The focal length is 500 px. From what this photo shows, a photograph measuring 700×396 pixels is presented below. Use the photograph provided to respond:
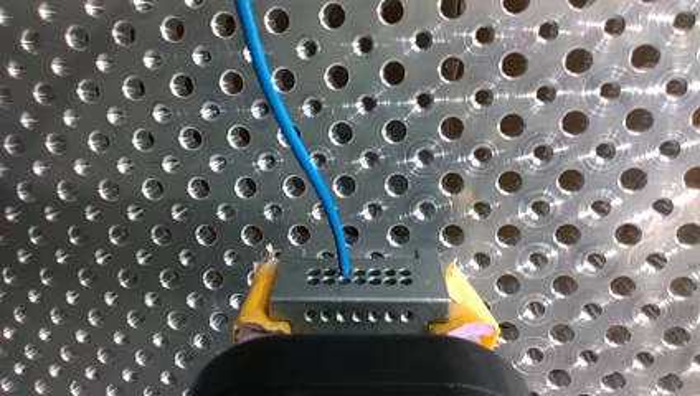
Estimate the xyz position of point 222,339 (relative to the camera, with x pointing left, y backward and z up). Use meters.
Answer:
(0.058, -0.221, -0.056)

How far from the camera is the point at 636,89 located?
0.162m

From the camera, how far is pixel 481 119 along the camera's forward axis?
0.174m

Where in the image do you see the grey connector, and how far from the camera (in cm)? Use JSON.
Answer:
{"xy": [359, 284], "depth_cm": 11.6}

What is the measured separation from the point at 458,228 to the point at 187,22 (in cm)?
12.5

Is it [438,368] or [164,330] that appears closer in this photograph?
[438,368]

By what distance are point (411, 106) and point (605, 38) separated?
64 millimetres

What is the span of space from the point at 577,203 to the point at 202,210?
143 millimetres

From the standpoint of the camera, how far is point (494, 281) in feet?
0.624

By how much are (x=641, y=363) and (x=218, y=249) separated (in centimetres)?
17.2

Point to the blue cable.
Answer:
(289,132)

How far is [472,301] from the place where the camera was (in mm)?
119

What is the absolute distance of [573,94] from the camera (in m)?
0.166

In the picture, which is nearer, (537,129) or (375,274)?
(375,274)

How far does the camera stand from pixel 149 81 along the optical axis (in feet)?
0.626

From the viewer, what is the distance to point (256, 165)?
0.193 meters

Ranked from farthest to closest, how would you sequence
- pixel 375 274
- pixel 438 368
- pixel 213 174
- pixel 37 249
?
1. pixel 37 249
2. pixel 213 174
3. pixel 375 274
4. pixel 438 368

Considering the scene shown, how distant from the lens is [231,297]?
21.4cm

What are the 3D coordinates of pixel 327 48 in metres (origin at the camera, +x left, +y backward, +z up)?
(0.009, -0.175, 0.058)
